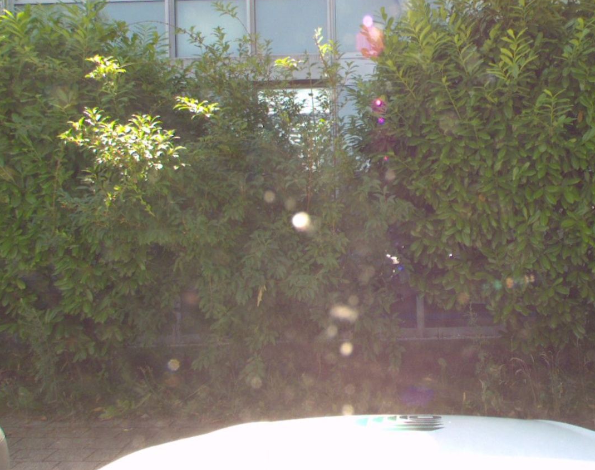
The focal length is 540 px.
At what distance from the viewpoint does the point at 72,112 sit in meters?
4.34

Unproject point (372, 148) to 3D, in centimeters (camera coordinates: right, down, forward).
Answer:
(66, -73, 457)

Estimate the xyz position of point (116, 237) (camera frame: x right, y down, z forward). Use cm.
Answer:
(-127, 1, 421)

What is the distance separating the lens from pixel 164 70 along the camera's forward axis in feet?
14.3

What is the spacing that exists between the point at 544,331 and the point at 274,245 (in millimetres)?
2267

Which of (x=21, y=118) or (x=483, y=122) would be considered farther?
(x=21, y=118)

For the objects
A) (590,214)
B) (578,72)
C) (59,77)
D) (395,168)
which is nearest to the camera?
(578,72)

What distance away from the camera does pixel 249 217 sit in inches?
159

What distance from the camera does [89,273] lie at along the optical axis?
4292 millimetres

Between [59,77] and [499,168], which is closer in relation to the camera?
[499,168]

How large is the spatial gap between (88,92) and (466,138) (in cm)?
290

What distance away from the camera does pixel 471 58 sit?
396 centimetres

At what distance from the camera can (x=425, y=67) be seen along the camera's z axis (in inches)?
163

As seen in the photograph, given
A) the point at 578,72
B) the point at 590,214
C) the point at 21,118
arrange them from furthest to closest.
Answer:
the point at 21,118, the point at 590,214, the point at 578,72

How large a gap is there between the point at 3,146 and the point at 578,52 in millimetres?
4231

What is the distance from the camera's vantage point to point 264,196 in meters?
4.11

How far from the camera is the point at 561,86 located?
11.3ft

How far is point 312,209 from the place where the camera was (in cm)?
405

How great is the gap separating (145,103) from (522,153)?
306 cm

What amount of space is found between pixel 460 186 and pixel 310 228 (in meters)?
1.13

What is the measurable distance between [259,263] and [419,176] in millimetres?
1379

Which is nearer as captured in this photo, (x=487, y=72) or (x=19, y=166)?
(x=487, y=72)

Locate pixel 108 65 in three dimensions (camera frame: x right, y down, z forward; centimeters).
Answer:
(-124, -115, 391)
